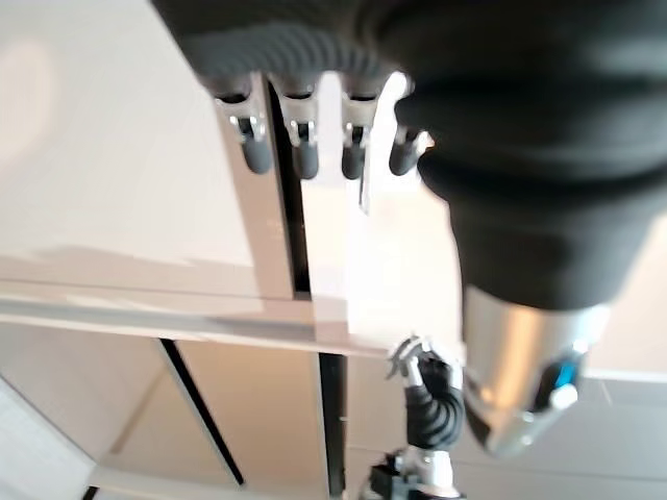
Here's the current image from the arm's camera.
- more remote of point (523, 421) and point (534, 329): Point (523, 421)
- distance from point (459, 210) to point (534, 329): 3.3 cm
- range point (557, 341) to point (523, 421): 3.6 cm
